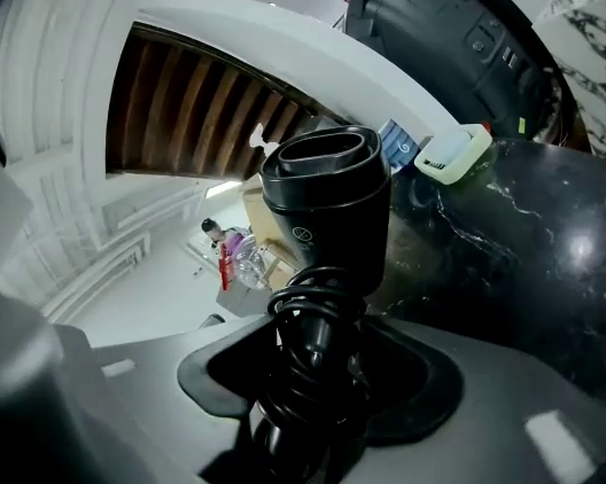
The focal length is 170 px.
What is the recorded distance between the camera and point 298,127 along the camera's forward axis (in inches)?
81.60

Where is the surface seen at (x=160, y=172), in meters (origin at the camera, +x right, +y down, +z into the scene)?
(-1.506, -0.685, 1.466)

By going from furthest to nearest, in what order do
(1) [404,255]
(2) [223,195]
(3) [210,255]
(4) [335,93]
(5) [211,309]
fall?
(2) [223,195] → (3) [210,255] → (5) [211,309] → (4) [335,93] → (1) [404,255]

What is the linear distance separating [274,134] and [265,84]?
66.6cm

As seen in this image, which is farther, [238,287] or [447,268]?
[238,287]

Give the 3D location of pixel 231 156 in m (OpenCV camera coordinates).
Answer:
(-0.874, -1.002, 1.866)

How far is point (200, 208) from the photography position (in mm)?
2949

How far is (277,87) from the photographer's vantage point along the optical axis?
1.434 m

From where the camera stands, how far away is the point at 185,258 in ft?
7.980

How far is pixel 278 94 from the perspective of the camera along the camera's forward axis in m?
1.529

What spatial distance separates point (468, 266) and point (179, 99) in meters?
2.120

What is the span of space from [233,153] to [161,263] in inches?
73.59

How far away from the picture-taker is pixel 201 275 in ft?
8.009

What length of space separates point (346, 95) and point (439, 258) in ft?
3.552

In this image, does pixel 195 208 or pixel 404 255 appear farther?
pixel 195 208

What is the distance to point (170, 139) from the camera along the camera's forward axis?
1.385 metres

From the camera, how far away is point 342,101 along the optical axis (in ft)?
3.198
